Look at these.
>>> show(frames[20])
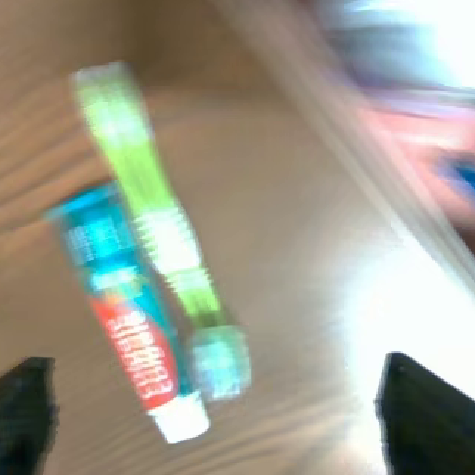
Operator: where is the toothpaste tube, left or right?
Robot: left
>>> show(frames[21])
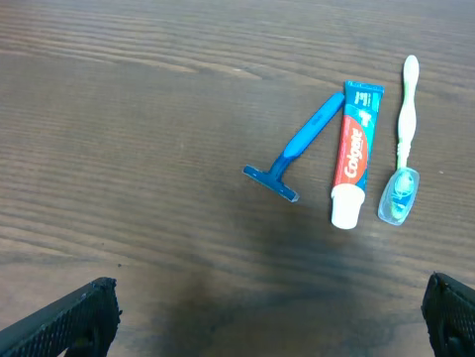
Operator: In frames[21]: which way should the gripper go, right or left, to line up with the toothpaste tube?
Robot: right
